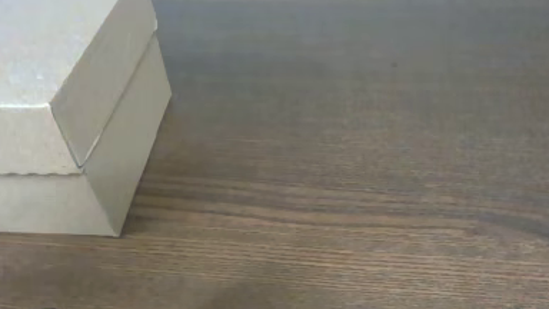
<question>distance from camera to the surface at (125,175)? [meters] Just the number.</question>
<answer>0.281</answer>
<question>what depth is the surface at (219,153) at
[meters] Just the number.</question>
<answer>0.317</answer>
<question>Next, the distance between the surface at (202,70) and the surface at (229,33). [meters] Just the number.</question>
<answer>0.060</answer>
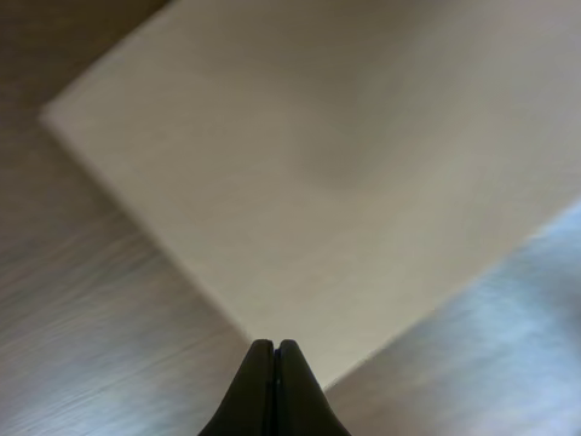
<question>distance from camera to the surface at (11,59)? [meters] Just the number.</question>
<answer>0.193</answer>
<question>what depth is the surface at (185,342) at
[meters] Just the number.</question>
<answer>0.246</answer>
<question>Next, the distance between the surface at (86,27) and the surface at (246,413). [meters] Just the number.</question>
<answer>0.209</answer>
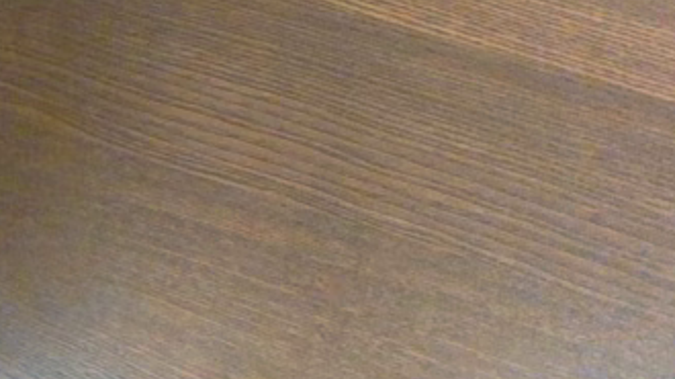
<question>distance from camera to the surface at (238,201)? [meters] Just the number.</question>
<answer>0.358</answer>
<question>what depth is the surface at (428,197) at
[meters] Just the number.</question>
<answer>0.353</answer>
<question>Next, the distance between the surface at (673,351) and the surface at (428,197). [meters] Just the number.</question>
<answer>0.143</answer>
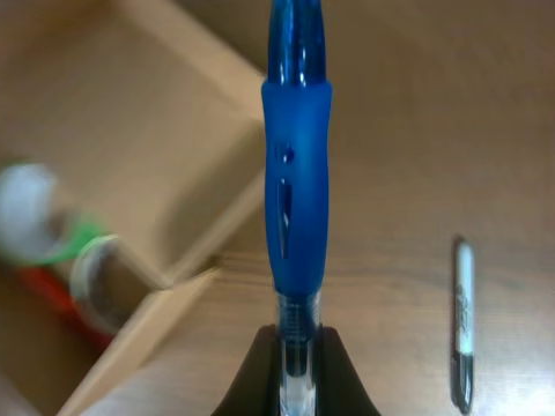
<question>distance from camera to the surface at (102,328)? [meters] Just the number.</question>
<answer>0.359</answer>
<question>what depth is the surface at (117,250) at
[meters] Just the number.</question>
<answer>0.359</answer>
<question>Next, the distance between the surface at (386,334) and the surface at (102,328). [meters] Just the number.</question>
<answer>0.259</answer>
